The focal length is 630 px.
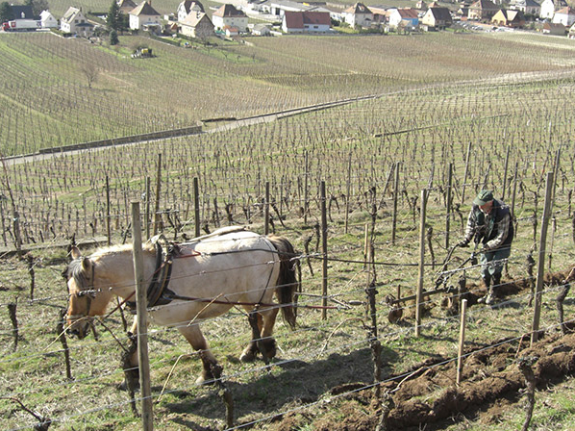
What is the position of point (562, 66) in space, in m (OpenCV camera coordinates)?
(26.09, -14.07, 58.87)

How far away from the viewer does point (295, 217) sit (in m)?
15.4

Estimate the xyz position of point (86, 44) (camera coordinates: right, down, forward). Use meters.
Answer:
(-21.67, -18.39, 69.14)

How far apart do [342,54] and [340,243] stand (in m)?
59.3

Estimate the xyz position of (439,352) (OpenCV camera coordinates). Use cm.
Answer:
(182, 164, 754)

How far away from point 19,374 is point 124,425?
171cm

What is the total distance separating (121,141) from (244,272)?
94.6 feet

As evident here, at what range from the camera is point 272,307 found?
24.1ft

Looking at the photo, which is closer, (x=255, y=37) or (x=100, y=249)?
(x=100, y=249)

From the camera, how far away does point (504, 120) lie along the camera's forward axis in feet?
95.6

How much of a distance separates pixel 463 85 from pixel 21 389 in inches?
1778

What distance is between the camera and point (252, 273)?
7807mm

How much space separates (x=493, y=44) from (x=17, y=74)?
5242 centimetres

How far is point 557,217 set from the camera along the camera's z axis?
13.3 meters

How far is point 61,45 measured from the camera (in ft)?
222

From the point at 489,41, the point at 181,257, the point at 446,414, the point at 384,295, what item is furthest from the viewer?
the point at 489,41

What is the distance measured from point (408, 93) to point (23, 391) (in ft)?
130

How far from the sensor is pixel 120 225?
16.7 meters

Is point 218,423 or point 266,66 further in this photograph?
point 266,66

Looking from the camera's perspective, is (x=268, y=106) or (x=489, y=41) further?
(x=489, y=41)

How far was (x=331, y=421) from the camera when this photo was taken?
602 centimetres

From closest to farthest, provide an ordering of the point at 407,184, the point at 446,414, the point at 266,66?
the point at 446,414 < the point at 407,184 < the point at 266,66

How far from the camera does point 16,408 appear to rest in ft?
21.8
